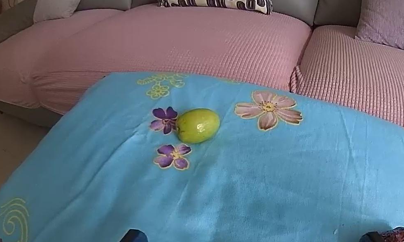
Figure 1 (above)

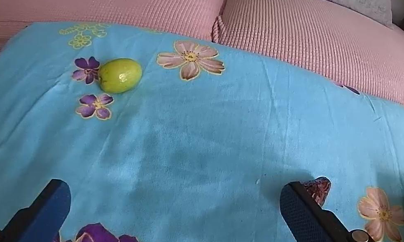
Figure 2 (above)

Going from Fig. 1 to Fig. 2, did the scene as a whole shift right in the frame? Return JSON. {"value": "no"}
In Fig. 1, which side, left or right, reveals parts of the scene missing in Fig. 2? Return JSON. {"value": "left"}
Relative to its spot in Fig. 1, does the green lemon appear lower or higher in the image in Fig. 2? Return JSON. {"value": "higher"}
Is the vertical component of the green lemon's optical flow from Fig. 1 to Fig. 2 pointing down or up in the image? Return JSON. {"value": "up"}
